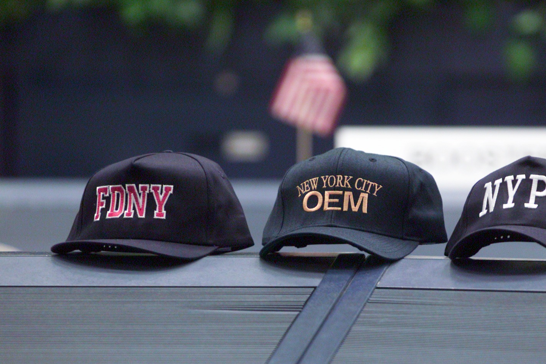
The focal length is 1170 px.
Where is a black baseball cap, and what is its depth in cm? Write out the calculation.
Pixel: (160, 208)
Opposite edges: (78, 213), (241, 206)
Size in pixels = √((241 - 78)² + (213 - 206)²) = 163 px
Actual size ≈ 18.9 cm
Distance from the camera = focal length · actual size / size in pixels = 1170 · 18.9 / 163 = 135.7 cm
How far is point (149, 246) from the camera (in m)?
1.301
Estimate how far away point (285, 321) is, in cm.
116.6
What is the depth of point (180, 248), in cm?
131.0
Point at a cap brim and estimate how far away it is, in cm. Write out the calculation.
Pixel: (135, 247)
Opposite edges: (53, 246), (215, 249)
Size in pixels = √((215 - 53)² + (249 - 246)²) = 162 px
Actual size ≈ 18.1 cm
Distance from the camera = focal length · actual size / size in pixels = 1170 · 18.1 / 162 = 130.7 cm
